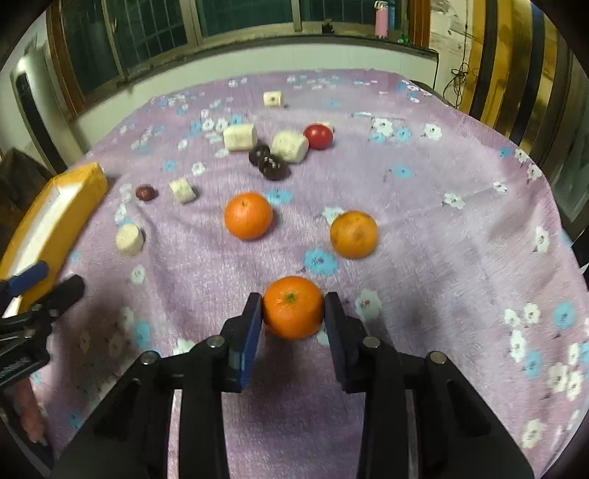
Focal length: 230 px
Question: How far is the red fruit near (318,136) from me, looking through this camera?
Answer: 20.7 centimeters.

Question: How far away does point (224,89) sit from the point where this was shot?
Answer: 43.6 centimeters.

Question: Point (283,63) vs point (306,191): how much deeper into the scene is the first?
Answer: 71.2 centimeters.

Question: Which is at less depth: point (424,345) or point (259,226)?
Answer: Point (424,345).

Question: Which of point (264,152) and point (351,95) is at the greater distance from the camera?
Answer: Point (351,95).

